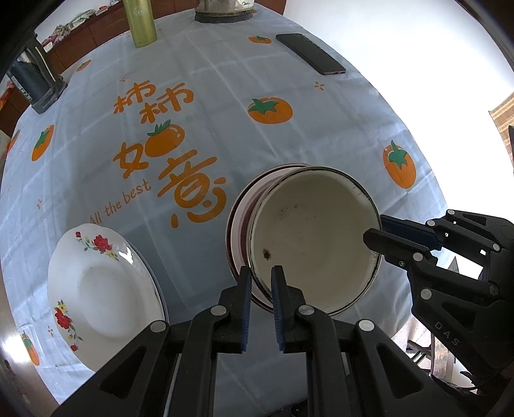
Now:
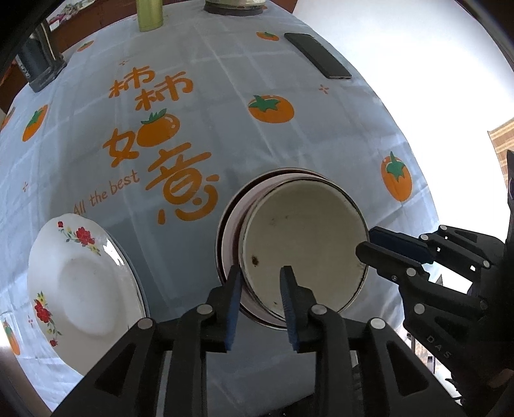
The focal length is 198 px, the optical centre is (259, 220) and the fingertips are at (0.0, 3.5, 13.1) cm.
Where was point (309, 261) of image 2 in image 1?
[321, 251]
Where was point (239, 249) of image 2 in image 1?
[247, 249]
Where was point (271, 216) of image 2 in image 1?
[280, 208]
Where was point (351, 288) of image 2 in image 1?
[364, 276]
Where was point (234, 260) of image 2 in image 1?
[244, 261]
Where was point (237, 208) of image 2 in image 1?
[242, 205]
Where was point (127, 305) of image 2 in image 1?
[146, 306]
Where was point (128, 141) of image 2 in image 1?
[137, 153]
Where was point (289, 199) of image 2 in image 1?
[296, 189]
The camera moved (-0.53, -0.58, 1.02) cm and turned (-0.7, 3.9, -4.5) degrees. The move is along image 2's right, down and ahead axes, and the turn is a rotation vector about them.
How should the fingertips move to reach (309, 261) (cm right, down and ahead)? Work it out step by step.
Match in image 1: (321, 251)
Lens distortion: small
With the camera's turn undone = (321, 251) rotated by (0.7, -3.9, 4.5) degrees = (304, 252)
Shift in y = 252 - 261 = -9 px, too small to triangulate
Depth: about 16.4 cm
Right of the camera: about 4.4 cm
Down from the camera: about 3.5 cm
From the fingertips = (right, down, depth) - fingertips = (4.4, 3.5, 16.4) - (0.0, 3.5, 13.1) = (4.4, 0.0, 3.3) cm
If I closed now, would that point be between the fingertips? no
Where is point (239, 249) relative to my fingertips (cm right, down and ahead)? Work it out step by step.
Match in image 1: (247, 249)
Lens distortion: small
With the camera's turn undone = (247, 249) rotated by (0.7, -3.9, 4.5) degrees = (231, 245)
Shift in x = 231 - 239 = -8 px, too small to triangulate
Depth: about 12.1 cm
Right of the camera = (x - centre x) * depth / focal length = (239 - 259) * 12.1 / 198 = -1.2 cm
Down from the camera = (y - centre y) * depth / focal length = (249 - 220) * 12.1 / 198 = 1.8 cm
From the fingertips = (right, down, depth) - fingertips = (-1.2, 1.8, 12.1) - (0.0, 3.5, 13.1) = (-1.2, -1.7, -1.0) cm
If I closed now, would that point be between the fingertips? no
